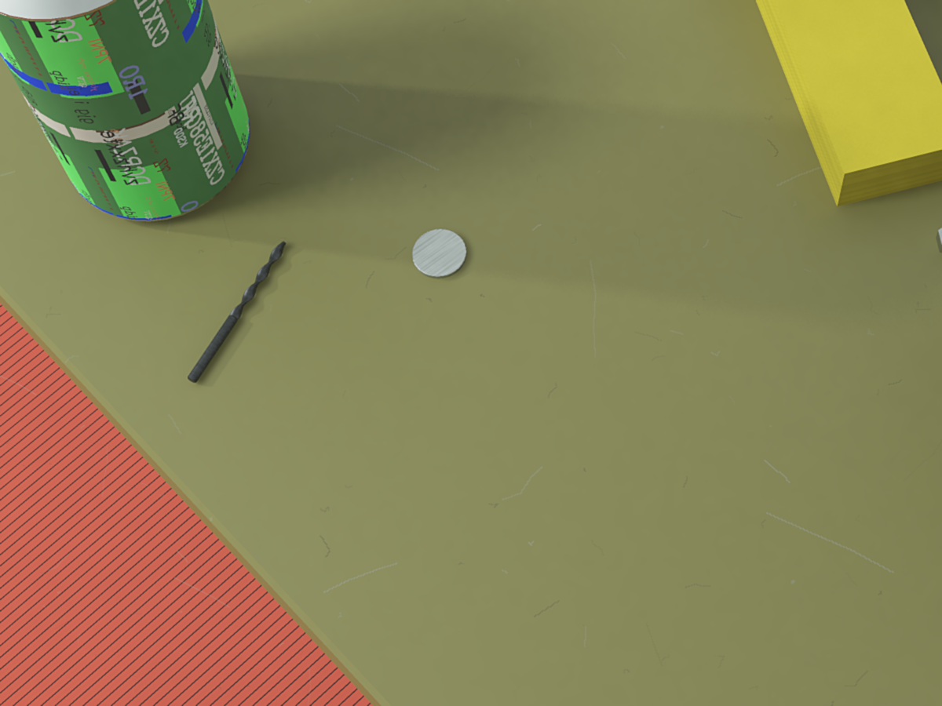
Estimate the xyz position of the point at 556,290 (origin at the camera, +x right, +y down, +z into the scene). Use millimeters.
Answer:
(29, -21, 563)

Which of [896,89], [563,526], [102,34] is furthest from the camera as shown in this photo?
[896,89]

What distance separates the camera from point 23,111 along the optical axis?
61.2 centimetres

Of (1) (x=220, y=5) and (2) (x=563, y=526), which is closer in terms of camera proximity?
(2) (x=563, y=526)

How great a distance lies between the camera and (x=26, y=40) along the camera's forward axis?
49.2cm

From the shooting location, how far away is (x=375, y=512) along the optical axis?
53.4 cm

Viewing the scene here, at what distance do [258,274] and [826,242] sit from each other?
19.0 cm

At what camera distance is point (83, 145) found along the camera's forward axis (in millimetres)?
542

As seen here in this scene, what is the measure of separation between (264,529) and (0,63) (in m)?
0.213

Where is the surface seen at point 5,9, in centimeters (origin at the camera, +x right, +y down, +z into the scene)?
(-13.2, -9.8, 48.2)

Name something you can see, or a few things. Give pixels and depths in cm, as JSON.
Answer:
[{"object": "coin", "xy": [439, 253], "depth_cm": 57.0}]

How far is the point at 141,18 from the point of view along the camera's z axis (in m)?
0.495

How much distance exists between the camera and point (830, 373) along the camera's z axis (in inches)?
21.35

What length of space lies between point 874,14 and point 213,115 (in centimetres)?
22.5

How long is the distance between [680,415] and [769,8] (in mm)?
153

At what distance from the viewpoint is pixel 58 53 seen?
0.496 metres

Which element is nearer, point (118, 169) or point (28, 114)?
point (118, 169)

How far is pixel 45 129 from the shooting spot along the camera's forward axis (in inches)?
21.72
